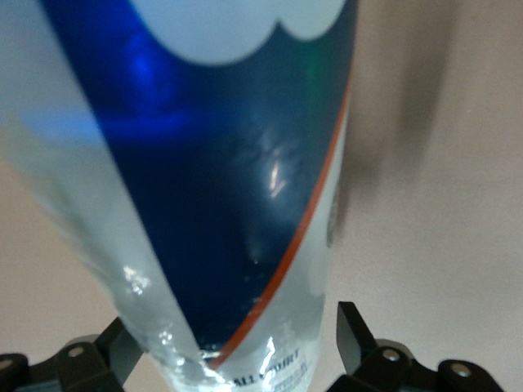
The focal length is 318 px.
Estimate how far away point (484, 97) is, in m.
0.117
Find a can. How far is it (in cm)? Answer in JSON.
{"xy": [244, 163], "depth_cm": 10.2}
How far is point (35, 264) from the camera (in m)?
0.164
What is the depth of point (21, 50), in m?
0.089
